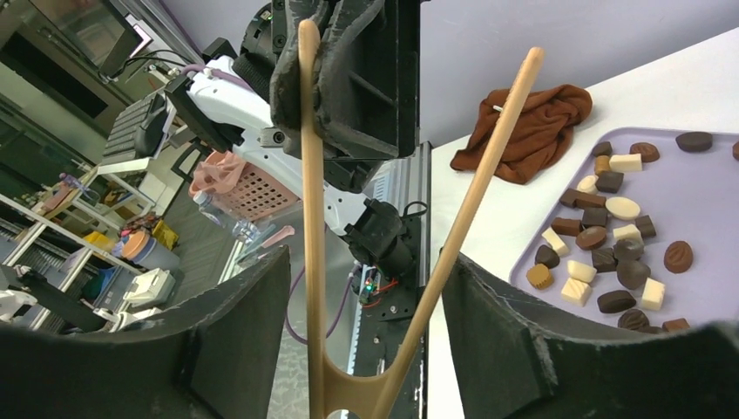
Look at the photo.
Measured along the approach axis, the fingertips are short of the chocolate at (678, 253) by fourteen centimetres.
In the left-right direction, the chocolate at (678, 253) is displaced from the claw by thirty-four centimetres right.
